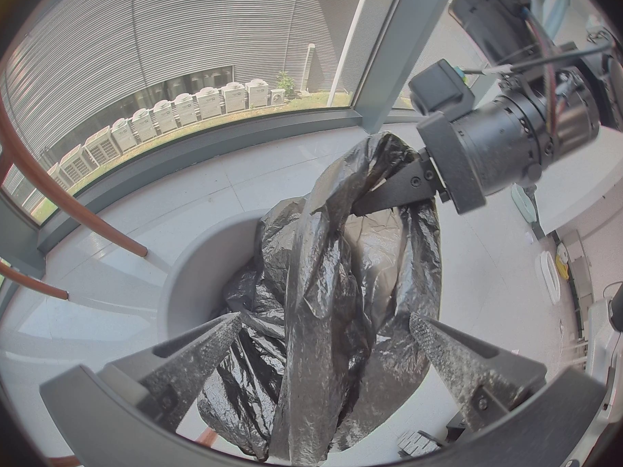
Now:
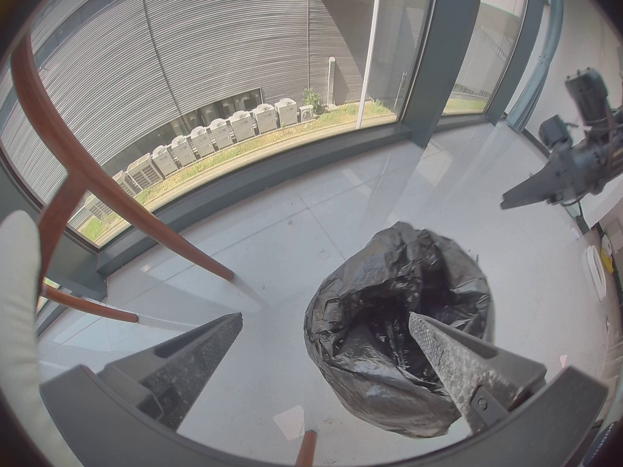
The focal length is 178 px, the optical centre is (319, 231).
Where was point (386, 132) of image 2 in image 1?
[335, 115]
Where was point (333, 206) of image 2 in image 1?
[257, 185]
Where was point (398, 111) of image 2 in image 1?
[351, 96]
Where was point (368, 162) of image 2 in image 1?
[307, 143]
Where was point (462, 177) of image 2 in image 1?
hidden
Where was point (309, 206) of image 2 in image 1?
[232, 184]
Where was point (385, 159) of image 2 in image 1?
[327, 143]
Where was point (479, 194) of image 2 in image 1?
hidden
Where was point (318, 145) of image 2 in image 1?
[255, 122]
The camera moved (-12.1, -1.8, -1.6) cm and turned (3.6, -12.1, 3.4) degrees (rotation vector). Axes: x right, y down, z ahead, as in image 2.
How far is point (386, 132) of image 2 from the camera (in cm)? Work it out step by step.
Same point in image 1: (335, 115)
Lens distortion: too large to triangulate
Depth ≈ 70.0 cm
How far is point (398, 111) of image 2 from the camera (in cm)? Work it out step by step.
Same point in image 1: (351, 96)
Lens distortion: too large to triangulate
Depth ≈ 70.5 cm
